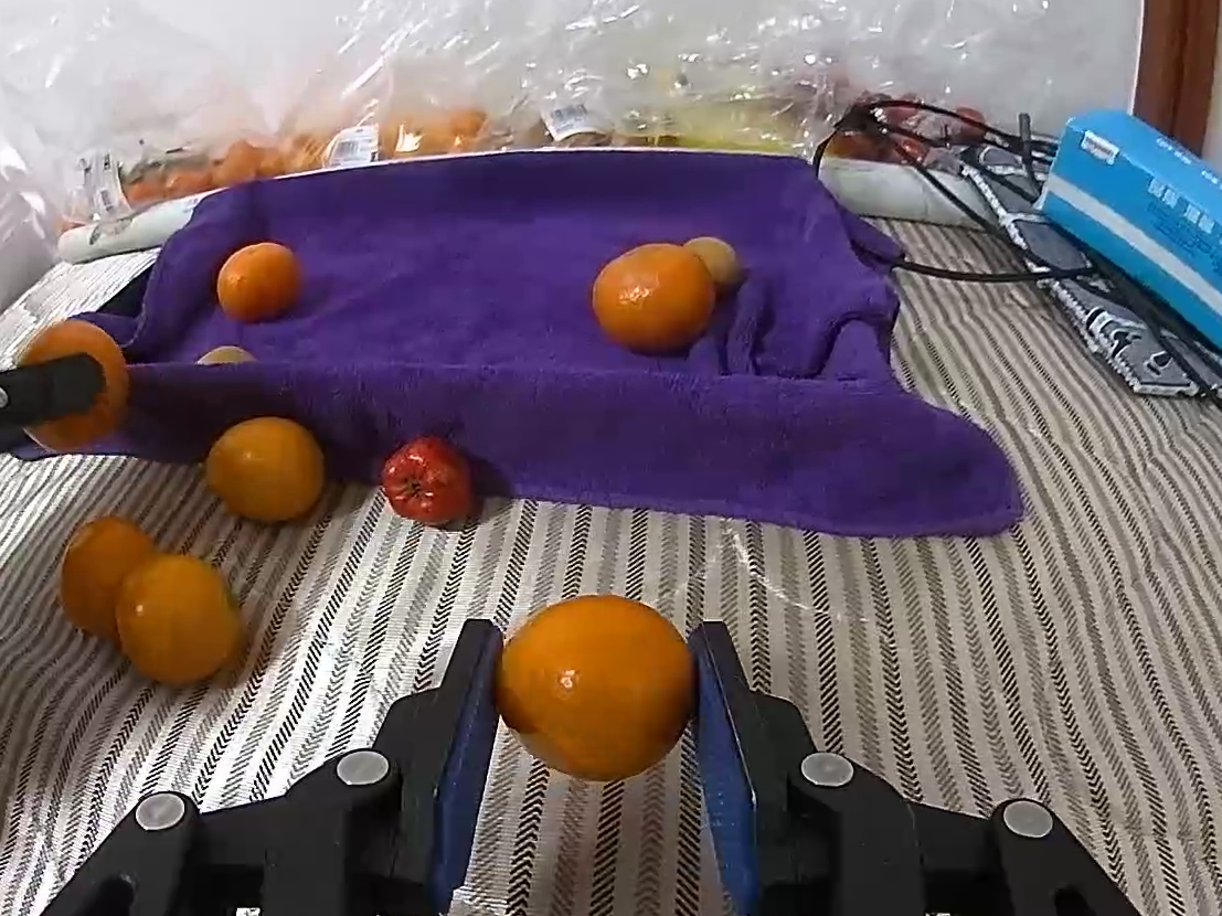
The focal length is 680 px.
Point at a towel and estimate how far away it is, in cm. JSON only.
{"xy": [495, 336], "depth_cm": 25.6}
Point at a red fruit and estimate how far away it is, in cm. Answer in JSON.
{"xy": [425, 479], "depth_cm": 18.0}
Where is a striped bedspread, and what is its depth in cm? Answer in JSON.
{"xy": [1080, 656], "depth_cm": 13.9}
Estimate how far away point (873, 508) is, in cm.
17.4
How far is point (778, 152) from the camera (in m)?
0.318
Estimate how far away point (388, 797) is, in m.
0.072
